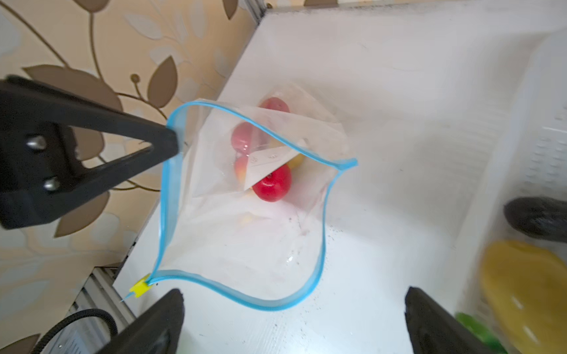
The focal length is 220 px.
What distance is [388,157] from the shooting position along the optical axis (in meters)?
0.321

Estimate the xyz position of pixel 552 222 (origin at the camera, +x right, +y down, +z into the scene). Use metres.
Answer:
(0.253, 0.041, 0.194)

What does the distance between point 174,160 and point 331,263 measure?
239 mm

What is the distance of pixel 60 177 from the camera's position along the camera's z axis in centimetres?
13.0

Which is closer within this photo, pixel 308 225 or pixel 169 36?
pixel 308 225

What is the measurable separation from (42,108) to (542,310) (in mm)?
355

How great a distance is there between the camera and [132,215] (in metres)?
0.545

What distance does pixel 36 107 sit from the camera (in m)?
0.112

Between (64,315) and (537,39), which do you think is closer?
(537,39)

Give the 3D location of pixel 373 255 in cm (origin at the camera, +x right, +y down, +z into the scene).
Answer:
(11.9, 9.7, 28.7)

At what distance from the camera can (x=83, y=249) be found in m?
0.488

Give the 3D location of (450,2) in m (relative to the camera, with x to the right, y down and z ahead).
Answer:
(0.292, -0.285, 0.368)

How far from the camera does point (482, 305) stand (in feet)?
0.729

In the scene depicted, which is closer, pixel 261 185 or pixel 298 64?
pixel 261 185

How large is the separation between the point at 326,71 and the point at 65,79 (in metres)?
0.454

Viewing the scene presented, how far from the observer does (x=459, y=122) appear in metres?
0.295

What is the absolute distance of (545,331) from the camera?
16.5 centimetres

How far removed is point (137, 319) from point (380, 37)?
0.495m

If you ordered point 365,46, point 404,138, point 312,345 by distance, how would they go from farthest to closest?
point 365,46 > point 404,138 > point 312,345

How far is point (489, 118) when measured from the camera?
281mm

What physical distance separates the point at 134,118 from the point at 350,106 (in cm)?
32.7

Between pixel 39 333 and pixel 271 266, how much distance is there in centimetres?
51.3

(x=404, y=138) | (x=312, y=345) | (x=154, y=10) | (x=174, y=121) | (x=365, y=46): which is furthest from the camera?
(x=154, y=10)
